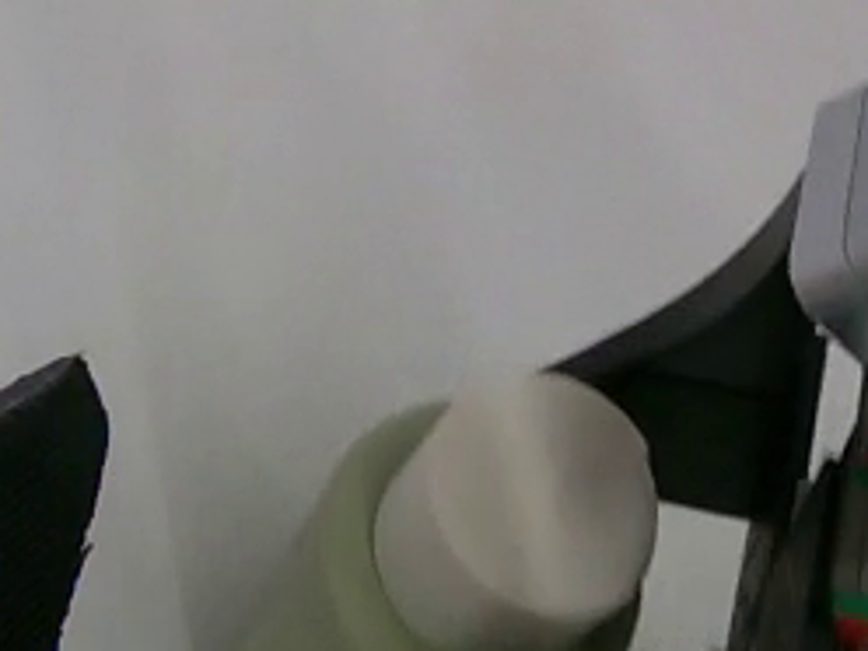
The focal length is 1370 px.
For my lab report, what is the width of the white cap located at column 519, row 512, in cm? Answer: 4.7 cm
